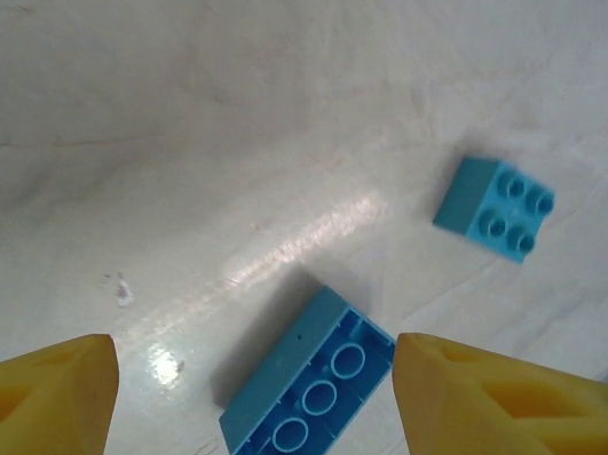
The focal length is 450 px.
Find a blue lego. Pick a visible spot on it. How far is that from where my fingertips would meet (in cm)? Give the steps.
Where the fingertips would meet: at (254, 358), depth ≈ 9.3 cm
Blue lego: at (330, 361), depth ≈ 15.2 cm
Ahead = object depth − fingertip depth = 15.2 − 9.3 = 5.9 cm
Right of the fingertips ≈ 2.6 cm
Down from the fingertips ≈ 2.4 cm
Total distance = √(ahead² + right² + down²) = √(5.9² + 2.6² + 2.4²) = 6.9 cm
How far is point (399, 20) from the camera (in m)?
0.16
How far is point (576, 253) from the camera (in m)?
0.21
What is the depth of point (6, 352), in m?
0.14
